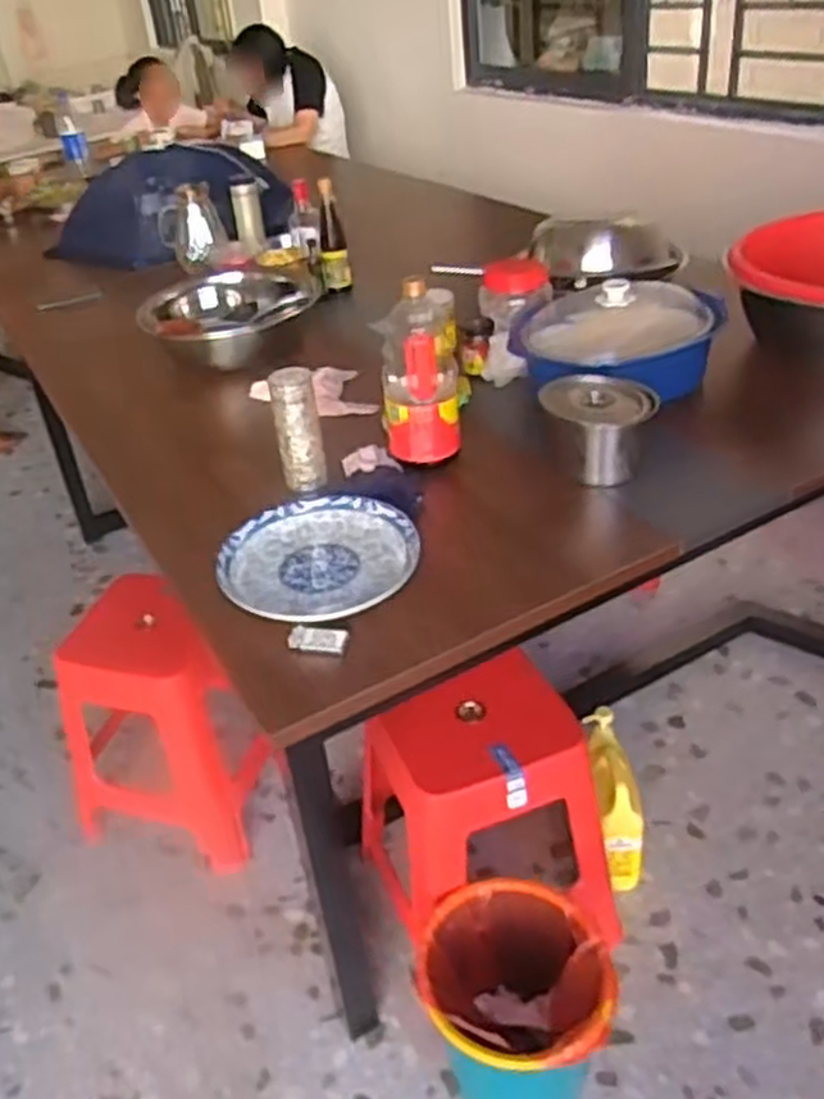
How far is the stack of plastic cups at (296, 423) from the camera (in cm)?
135.8
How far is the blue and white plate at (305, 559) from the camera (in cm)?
123.1
